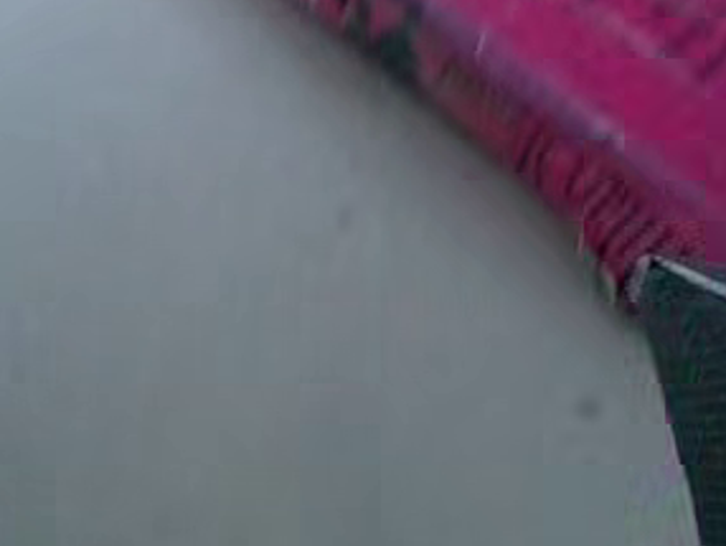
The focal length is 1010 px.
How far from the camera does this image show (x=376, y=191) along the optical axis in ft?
0.578

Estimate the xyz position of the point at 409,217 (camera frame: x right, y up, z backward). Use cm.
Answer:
(0.8, 1.0, -17.5)

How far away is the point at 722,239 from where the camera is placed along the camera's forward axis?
0.158 metres

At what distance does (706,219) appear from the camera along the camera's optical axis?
158 mm

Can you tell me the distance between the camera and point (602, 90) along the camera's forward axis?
0.168m

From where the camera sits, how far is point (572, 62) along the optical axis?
0.559 ft

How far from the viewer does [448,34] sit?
0.174 meters

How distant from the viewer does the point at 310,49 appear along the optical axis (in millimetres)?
189

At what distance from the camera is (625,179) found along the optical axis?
0.165 metres

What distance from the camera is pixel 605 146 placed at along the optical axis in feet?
0.541
